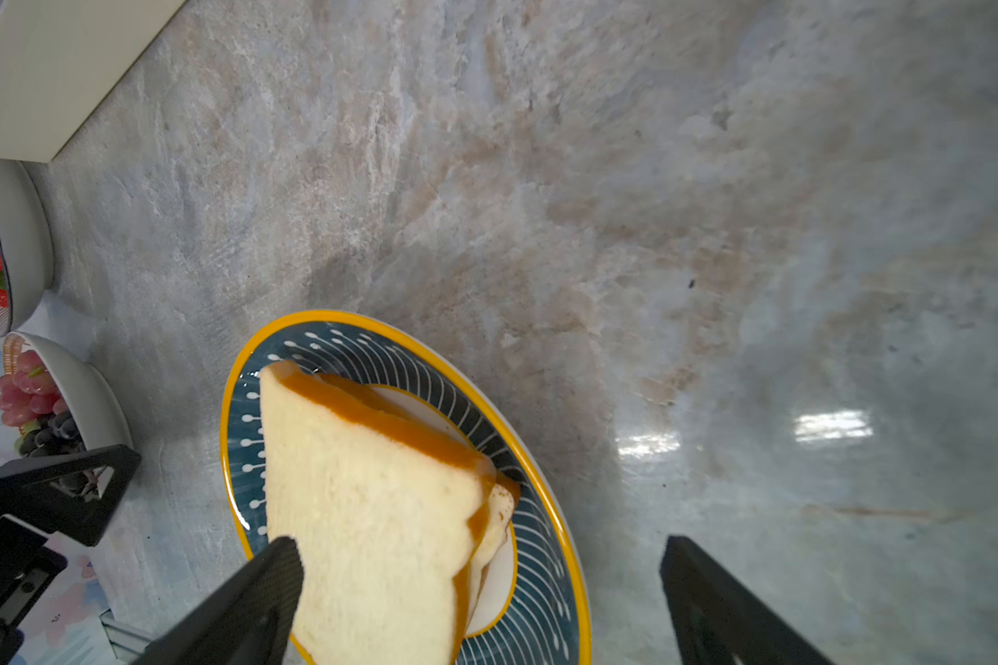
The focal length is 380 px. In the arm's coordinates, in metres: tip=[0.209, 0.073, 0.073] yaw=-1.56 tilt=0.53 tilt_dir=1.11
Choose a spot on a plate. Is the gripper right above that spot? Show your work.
Plate: at (529, 630)
Going straight down, the gripper lands at: (536, 490)
Offset right in the picture ~ -0.011 m
Offset up in the picture ~ -0.088 m
Picture right, in the arm's axes = (cos(yaw), sin(yaw)) = (cos(-1.56), sin(-1.56)) = (0.011, -1.000)
Picture up, in the arm's axes = (-sin(yaw), cos(yaw)) = (1.000, 0.011)
Move = offset right * picture right + offset up * picture up = -0.011 * (0.011, -1.000) + (-0.088) * (1.000, 0.011) = (-0.088, 0.010) m
Goal = tip + move = (0.209, 0.073) + (-0.088, 0.010) = (0.121, 0.083) m
Length of the move = sqrt((-0.088)**2 + 0.010**2) = 0.089 m
Lined up (within 0.02 m)? 0.089 >= 0.02, so no
